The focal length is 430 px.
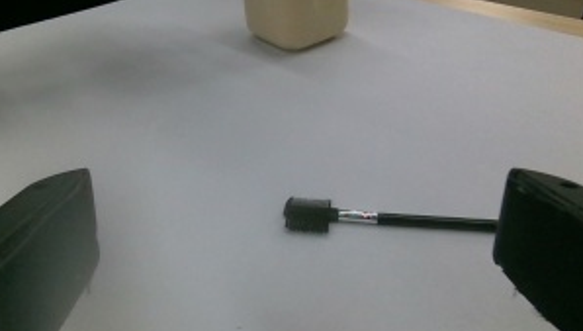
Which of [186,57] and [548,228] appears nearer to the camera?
[548,228]

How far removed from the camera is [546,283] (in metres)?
0.083

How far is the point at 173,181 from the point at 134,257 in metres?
0.060

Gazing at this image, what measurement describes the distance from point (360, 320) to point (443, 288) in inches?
1.62

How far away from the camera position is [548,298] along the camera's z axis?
0.083 metres

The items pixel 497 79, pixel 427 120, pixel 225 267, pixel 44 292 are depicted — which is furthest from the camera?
pixel 497 79

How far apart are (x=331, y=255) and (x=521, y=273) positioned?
128mm

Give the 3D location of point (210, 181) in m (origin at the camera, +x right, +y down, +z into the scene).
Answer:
(-0.050, 0.010, 0.259)

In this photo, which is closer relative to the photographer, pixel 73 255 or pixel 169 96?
pixel 73 255

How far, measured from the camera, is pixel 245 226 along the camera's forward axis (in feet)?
0.753

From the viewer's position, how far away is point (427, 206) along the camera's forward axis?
0.236 m

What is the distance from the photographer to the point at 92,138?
302mm

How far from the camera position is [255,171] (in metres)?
0.266

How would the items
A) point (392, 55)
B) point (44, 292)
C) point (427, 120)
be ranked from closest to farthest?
point (44, 292), point (427, 120), point (392, 55)

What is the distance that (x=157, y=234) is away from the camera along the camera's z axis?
227 mm

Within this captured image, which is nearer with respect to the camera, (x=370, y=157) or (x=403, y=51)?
(x=370, y=157)

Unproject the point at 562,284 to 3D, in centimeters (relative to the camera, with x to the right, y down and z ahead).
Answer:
(4.8, 2.1, 8.0)

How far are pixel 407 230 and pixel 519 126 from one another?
0.416 ft

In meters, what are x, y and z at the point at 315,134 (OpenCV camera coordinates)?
(0.016, -0.022, 0.295)

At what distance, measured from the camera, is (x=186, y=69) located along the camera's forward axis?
0.383 metres

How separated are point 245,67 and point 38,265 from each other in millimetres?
332

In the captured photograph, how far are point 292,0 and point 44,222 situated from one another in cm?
33.7

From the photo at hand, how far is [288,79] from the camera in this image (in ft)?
1.173
